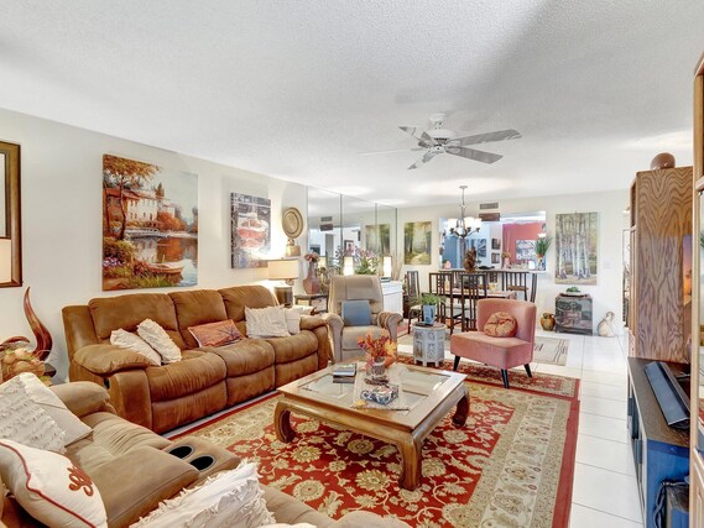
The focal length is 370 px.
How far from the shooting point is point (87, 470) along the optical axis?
1527 millimetres

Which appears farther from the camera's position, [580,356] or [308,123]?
[580,356]

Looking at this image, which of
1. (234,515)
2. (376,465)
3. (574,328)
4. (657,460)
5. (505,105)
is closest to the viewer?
(234,515)

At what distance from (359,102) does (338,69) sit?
1.59ft

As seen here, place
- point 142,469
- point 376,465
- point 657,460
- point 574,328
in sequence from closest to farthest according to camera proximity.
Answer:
point 142,469
point 657,460
point 376,465
point 574,328

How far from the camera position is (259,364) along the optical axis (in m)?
3.47

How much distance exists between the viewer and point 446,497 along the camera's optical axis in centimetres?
204

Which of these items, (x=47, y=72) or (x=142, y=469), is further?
(x=47, y=72)

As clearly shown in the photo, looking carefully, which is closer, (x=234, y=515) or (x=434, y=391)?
(x=234, y=515)

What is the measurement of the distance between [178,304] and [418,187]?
13.0ft

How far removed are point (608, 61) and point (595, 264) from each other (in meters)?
5.05

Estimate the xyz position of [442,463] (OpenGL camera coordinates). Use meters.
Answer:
(0.58, -1.28, -2.38)

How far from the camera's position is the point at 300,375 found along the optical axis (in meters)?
3.91

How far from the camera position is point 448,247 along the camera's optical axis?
25.6ft

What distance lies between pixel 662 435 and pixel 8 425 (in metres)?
2.68

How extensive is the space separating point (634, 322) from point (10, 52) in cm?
436

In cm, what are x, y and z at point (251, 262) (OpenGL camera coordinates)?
(-136, 2, -506)

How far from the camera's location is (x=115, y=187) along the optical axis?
12.0 feet

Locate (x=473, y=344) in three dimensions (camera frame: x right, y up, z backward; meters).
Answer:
(1.28, -0.85, -3.91)

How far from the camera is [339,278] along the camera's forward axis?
5.13 metres

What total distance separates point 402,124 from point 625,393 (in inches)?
131

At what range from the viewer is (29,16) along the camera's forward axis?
1866 millimetres

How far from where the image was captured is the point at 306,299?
5.71m
